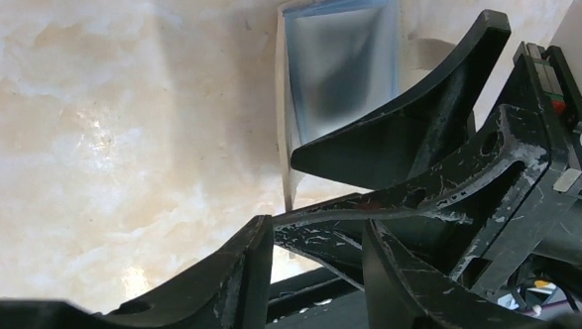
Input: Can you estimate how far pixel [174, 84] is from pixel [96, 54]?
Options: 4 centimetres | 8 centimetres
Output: 4 centimetres
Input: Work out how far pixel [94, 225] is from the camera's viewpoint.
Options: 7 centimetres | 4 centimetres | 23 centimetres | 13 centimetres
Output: 23 centimetres
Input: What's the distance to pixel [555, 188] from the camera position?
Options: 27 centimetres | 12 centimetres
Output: 12 centimetres
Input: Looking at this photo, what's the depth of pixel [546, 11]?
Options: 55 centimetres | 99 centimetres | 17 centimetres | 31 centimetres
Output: 31 centimetres
